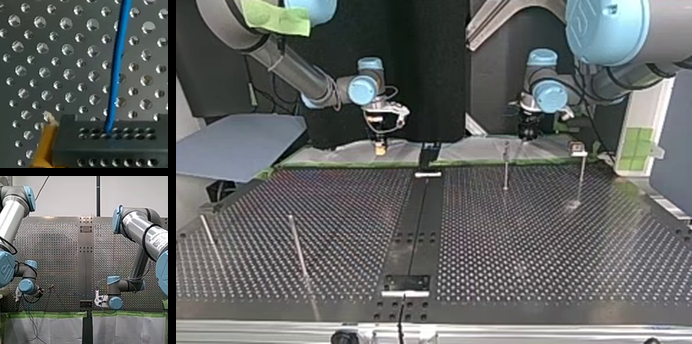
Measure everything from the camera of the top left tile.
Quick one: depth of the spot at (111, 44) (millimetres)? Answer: 258 mm
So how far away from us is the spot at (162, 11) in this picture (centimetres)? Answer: 25 cm
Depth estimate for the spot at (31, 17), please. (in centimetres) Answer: 27 cm
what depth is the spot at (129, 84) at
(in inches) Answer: 11 in
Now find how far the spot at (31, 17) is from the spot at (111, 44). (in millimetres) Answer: 62 mm
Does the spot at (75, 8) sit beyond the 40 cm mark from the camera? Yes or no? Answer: No
